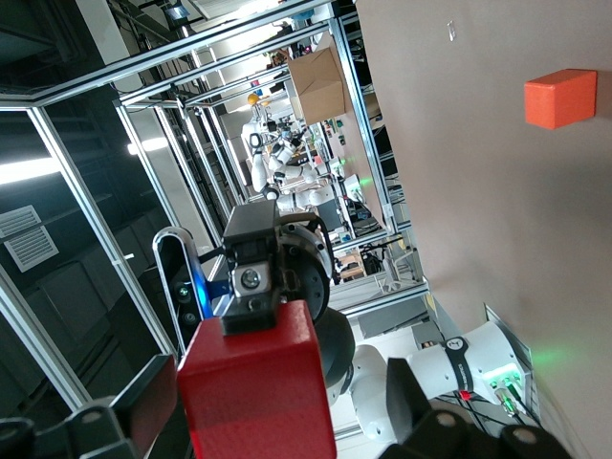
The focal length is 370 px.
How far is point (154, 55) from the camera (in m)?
1.344
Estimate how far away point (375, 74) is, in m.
1.268
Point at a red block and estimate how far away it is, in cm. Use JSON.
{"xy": [253, 394], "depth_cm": 14.2}
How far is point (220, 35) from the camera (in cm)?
142.2
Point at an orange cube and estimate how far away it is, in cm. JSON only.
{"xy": [559, 98], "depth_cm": 39.3}
